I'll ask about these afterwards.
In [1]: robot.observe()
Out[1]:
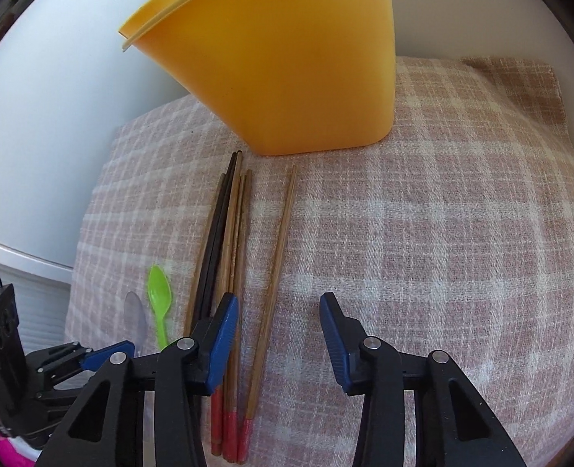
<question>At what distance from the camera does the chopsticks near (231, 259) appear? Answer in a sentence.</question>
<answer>The depth is 15.3 centimetres.</answer>
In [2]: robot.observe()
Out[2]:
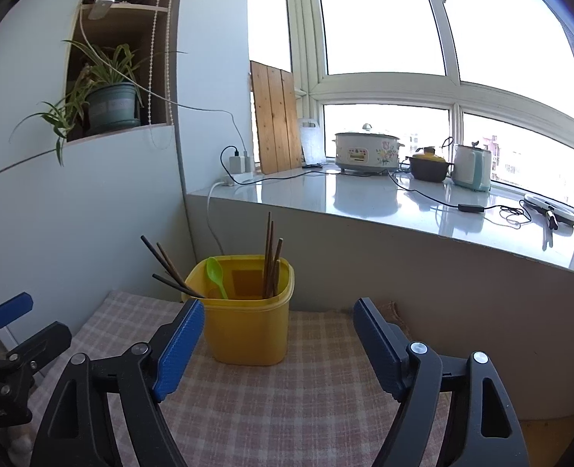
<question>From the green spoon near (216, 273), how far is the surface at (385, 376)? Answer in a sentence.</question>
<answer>I'd say 31.0 centimetres.</answer>
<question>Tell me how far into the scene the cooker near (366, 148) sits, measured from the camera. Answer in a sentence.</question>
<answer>The cooker near (366, 148) sits about 73.0 centimetres away.</answer>
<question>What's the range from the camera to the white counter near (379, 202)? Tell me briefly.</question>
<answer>Roughly 44.3 centimetres.</answer>
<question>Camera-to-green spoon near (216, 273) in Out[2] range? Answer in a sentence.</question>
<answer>The green spoon near (216, 273) in Out[2] sits about 34.1 centimetres away.</answer>
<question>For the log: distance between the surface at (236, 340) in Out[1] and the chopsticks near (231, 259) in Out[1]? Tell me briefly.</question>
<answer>Close to 5.3 centimetres.</answer>
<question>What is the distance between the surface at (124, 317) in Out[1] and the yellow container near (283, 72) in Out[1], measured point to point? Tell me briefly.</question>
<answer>Best guess: 24.2 centimetres.</answer>
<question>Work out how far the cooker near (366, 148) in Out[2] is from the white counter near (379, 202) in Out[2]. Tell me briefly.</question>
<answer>Just about 37.3 centimetres.</answer>
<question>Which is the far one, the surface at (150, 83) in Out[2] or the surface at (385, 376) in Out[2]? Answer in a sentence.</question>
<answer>The surface at (150, 83) in Out[2] lies farther out.</answer>
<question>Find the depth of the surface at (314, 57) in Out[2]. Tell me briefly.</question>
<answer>93.1 centimetres.</answer>
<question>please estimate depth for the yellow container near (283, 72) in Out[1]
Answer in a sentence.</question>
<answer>That's 9.2 centimetres.</answer>
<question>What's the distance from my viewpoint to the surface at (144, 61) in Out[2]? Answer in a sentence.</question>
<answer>The camera is 39.0 centimetres from the surface at (144, 61) in Out[2].</answer>
